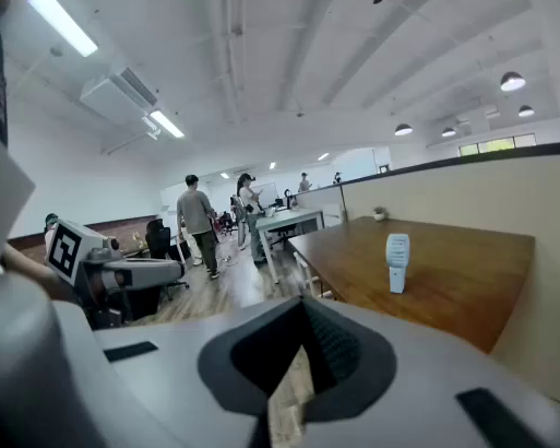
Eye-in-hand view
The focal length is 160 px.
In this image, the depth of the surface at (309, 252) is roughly 0.71 m.
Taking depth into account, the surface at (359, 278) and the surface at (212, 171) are 4.66 m apart.
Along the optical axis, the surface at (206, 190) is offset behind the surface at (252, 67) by 2.84 m.
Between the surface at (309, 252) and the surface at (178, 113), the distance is 4.01 m.
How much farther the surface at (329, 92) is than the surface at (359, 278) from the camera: 2.98 m.
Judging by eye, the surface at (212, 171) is 4.28 m from the camera.
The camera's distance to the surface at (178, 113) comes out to 2.88 m.
